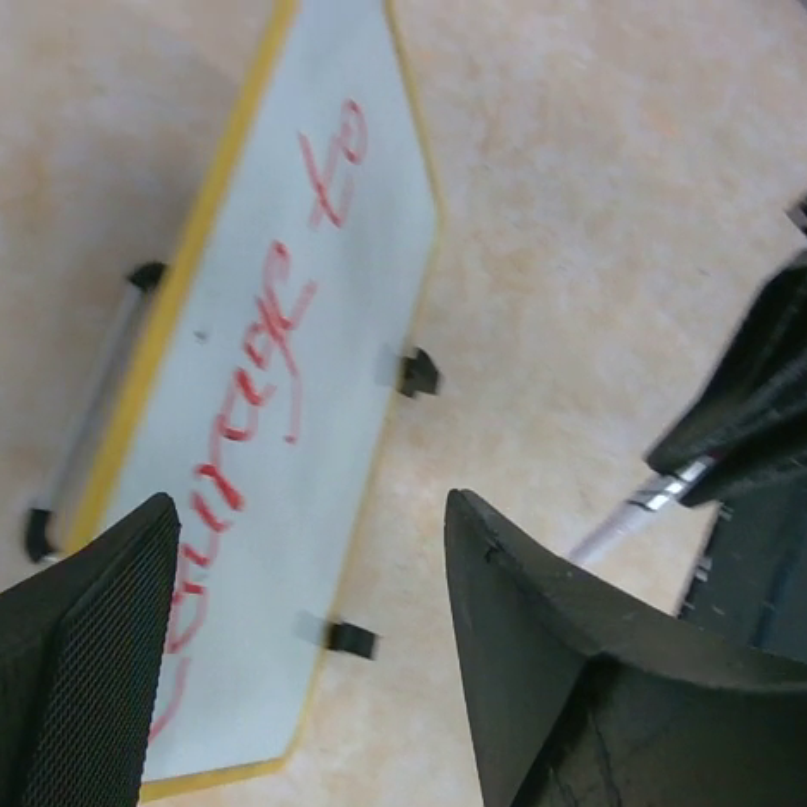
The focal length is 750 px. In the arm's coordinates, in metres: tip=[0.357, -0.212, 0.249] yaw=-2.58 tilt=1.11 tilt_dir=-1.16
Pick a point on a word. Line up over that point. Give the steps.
Word: pixel (215, 498)
Where the gripper would land: (223, 533)
Offset right in the picture ≈ -0.004 m
Offset up in the picture ≈ 0.011 m
Picture right, in the arm's axes = (cos(yaw), sin(yaw)) = (cos(-2.58), sin(-2.58)) = (-0.846, -0.533)
Picture up, in the arm's axes = (-sin(yaw), cos(yaw)) = (0.533, -0.846)
Move = offset right × picture right + offset up × picture up = -0.004 × (-0.846, -0.533) + 0.011 × (0.533, -0.846) = (0.009, -0.007) m
New position = tip + move = (0.357, -0.212) + (0.009, -0.007) = (0.366, -0.219) m
Distance to move = √(0.009² + (-0.007)²) = 0.011 m
Lined up before moving (within 0.02 m)? 0.011 < 0.02, so yes
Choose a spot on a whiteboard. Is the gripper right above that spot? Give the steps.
Whiteboard: pixel (255, 396)
Where the gripper would land: (223, 533)
Offset right in the picture ≈ 0.008 m
Offset up in the picture ≈ 0.045 m
Picture right, in the arm's axes = (cos(yaw), sin(yaw)) = (cos(-2.58), sin(-2.58)) = (-0.846, -0.533)
Picture up, in the arm's axes = (-sin(yaw), cos(yaw)) = (0.533, -0.846)
Move = offset right × picture right + offset up × picture up = 0.008 × (-0.846, -0.533) + 0.045 × (0.533, -0.846) = (0.017, -0.042) m
New position = tip + move = (0.357, -0.212) + (0.017, -0.042) = (0.374, -0.254) m
Distance to move = √(0.017² + (-0.042)²) = 0.045 m
Lined up (within 0.02 m)? 0.045 ≥ 0.02, so no
